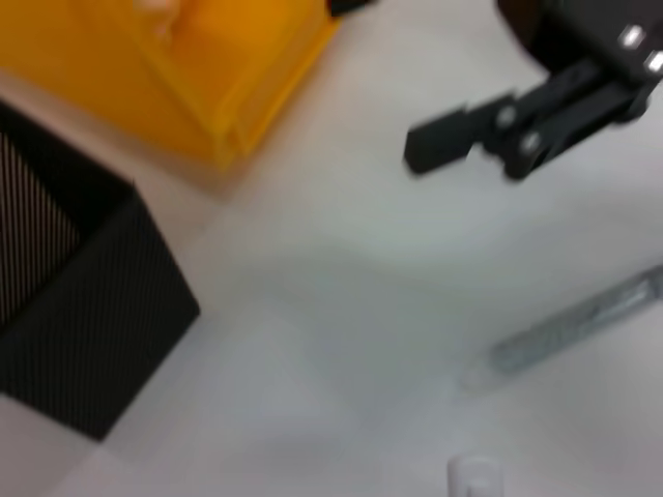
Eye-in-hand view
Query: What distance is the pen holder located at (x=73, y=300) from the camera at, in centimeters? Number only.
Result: 19.5
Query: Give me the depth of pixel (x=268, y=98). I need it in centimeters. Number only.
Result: 29.7
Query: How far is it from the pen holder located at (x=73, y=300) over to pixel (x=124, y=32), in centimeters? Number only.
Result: 10.2
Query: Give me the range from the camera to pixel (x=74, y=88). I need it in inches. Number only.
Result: 12.5
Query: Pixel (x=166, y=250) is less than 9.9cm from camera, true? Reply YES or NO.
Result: NO
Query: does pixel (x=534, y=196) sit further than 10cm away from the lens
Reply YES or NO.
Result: YES
